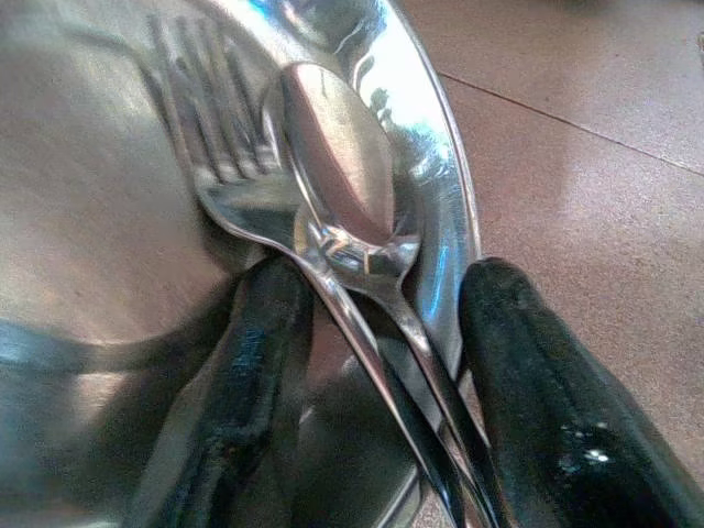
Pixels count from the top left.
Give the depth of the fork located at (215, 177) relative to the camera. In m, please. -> I'd estimate 0.103 m.
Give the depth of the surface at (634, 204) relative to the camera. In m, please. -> I'd estimate 0.178 m.
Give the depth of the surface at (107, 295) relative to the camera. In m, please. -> I'd estimate 0.090 m.
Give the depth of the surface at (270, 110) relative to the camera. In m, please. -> I'd estimate 0.114 m.
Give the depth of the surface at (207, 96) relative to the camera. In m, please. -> I'd estimate 0.108 m.
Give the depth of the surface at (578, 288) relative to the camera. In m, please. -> I'd estimate 0.148 m.
